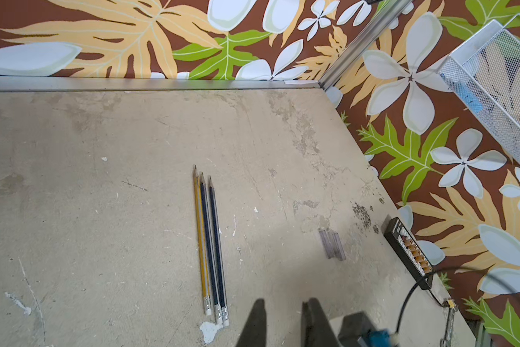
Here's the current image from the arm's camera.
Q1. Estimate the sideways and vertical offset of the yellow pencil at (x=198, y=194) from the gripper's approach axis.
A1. Left: 0.121 meters and down: 0.108 meters.

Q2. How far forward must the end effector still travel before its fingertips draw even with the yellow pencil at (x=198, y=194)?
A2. 0.247 meters.

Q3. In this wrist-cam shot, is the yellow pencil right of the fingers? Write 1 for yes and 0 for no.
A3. 0

